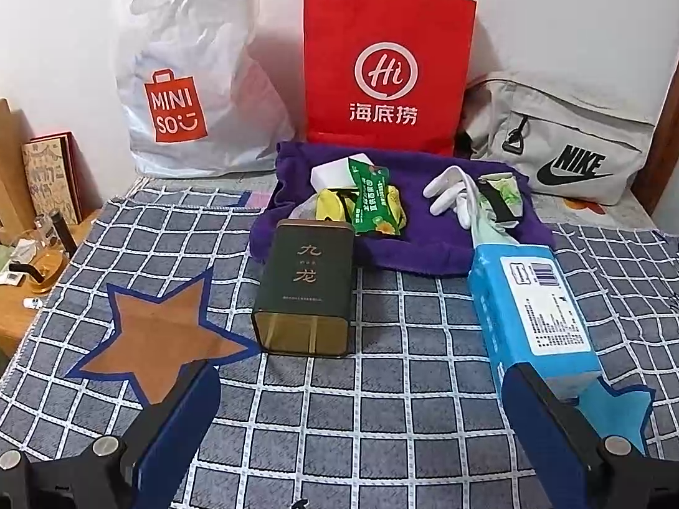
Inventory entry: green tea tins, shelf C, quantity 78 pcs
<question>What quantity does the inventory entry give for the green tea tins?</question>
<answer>The entry gives a quantity of 78 pcs.</answer>
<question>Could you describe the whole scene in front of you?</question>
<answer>A dark checked cover with star patches is spread out in front of you, holding a dark green tin, a blue and white package and a purple cloth with small items on it. Behind them, a white Miniso bag, a red bag with white lettering and a pale Nike bag stand against a wall.</answer>
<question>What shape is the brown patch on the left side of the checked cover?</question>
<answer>A five-pointed star</answer>
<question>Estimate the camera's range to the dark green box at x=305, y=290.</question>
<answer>30.8 cm</answer>
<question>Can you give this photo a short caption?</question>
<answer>Bags and packages on a checked cover</answer>
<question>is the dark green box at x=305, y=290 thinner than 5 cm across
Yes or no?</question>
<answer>no</answer>
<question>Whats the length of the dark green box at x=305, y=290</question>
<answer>13.2 cm</answer>
